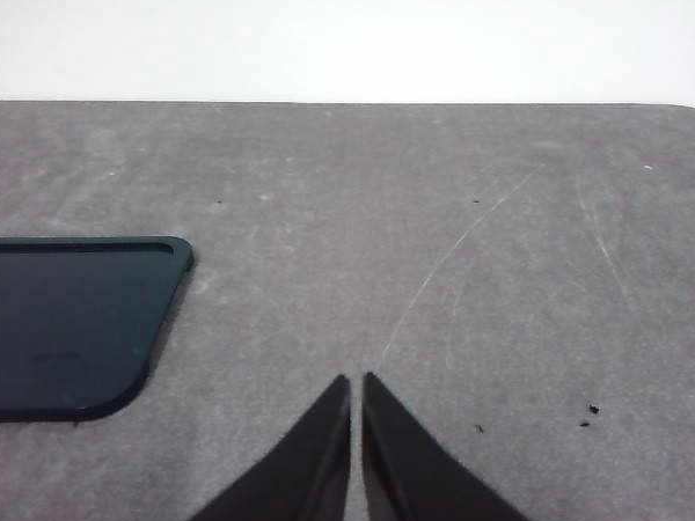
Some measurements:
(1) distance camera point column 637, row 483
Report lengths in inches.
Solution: That's 9.0 inches.
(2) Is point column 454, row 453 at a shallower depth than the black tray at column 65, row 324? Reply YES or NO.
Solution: YES
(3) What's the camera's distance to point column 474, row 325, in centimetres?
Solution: Estimated at 31.8 centimetres.
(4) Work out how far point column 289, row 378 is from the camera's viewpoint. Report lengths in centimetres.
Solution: It's roughly 28.0 centimetres from the lens.
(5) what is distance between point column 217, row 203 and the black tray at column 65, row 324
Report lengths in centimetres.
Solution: 17.3 centimetres
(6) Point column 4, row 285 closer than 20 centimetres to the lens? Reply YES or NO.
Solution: NO
